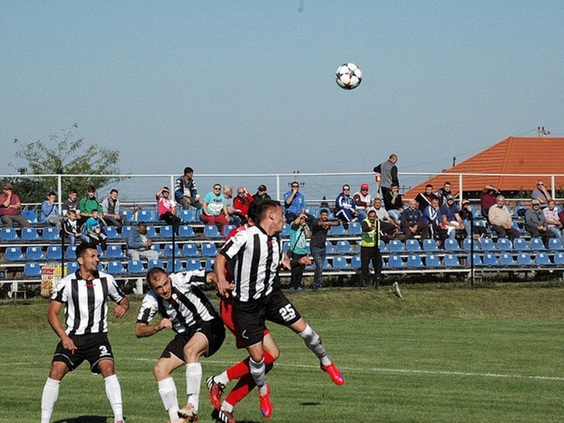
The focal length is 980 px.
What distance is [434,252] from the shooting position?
25056 millimetres

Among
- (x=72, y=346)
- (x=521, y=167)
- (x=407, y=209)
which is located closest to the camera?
(x=72, y=346)

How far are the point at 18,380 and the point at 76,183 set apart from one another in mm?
36707

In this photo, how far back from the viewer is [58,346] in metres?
8.97

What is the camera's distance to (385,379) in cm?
1226

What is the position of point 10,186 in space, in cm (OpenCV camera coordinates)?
(-654, -59, 2376)

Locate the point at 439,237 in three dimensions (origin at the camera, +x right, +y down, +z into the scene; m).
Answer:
(4.06, 0.67, 25.32)

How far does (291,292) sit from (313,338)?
13.4 meters

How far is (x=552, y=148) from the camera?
211 feet

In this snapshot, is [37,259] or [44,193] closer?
[37,259]

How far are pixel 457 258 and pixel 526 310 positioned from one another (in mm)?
2846

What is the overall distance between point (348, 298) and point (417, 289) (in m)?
2.01

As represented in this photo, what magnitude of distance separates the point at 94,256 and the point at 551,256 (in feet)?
63.2

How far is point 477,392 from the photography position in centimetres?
1100

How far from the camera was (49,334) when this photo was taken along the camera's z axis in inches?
782

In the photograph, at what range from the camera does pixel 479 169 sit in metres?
66.7

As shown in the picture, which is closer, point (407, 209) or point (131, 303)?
point (131, 303)

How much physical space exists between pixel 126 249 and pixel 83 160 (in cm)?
4519

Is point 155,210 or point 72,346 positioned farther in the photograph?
point 155,210

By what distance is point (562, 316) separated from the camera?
22.8 meters

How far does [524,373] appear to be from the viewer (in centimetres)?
1278

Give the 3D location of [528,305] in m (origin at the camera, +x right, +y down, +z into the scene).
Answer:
(5.81, 2.21, 23.19)

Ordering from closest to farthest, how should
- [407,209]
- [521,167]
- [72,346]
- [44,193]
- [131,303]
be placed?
[72,346] < [131,303] < [407,209] < [44,193] < [521,167]
